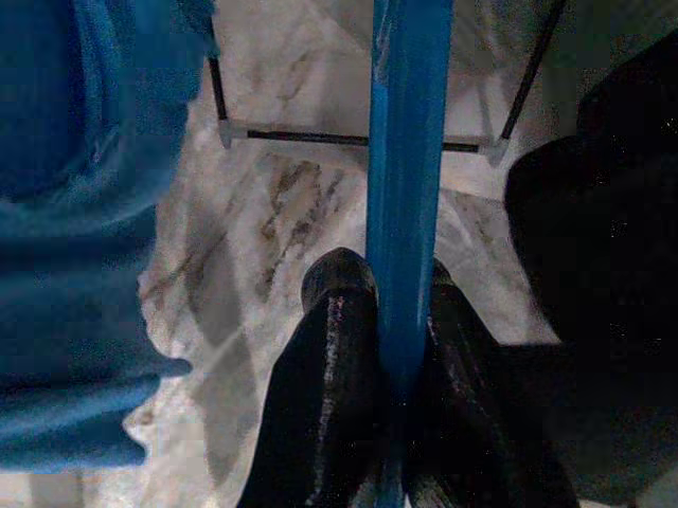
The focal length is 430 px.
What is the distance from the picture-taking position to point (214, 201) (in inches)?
31.12

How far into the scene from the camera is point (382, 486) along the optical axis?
0.212ft

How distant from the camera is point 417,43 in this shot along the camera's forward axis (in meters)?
0.058

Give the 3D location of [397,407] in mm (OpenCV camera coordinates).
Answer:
(9, 24, 65)

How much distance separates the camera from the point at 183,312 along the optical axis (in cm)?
72.4

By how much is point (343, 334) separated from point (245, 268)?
2.342 feet

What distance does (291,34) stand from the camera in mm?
930

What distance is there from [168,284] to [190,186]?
18.7cm

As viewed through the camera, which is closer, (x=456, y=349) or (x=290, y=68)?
(x=456, y=349)

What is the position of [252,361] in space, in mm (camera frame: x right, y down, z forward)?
(-144, 186, 708)

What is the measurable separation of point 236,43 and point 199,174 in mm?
316

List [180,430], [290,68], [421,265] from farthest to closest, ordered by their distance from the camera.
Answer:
[290,68] > [180,430] > [421,265]

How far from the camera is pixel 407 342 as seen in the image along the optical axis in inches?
2.45

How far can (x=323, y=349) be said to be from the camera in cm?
6.0

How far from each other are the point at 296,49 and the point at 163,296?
22.88 inches

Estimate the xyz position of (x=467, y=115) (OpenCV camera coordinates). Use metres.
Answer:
(0.261, -0.272, 0.879)

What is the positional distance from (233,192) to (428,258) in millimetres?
776

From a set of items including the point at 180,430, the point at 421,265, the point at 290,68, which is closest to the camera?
the point at 421,265

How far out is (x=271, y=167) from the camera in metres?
0.820

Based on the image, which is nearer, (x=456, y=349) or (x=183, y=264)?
(x=456, y=349)

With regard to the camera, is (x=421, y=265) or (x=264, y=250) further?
(x=264, y=250)

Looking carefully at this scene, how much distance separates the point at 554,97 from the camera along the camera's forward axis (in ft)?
2.607
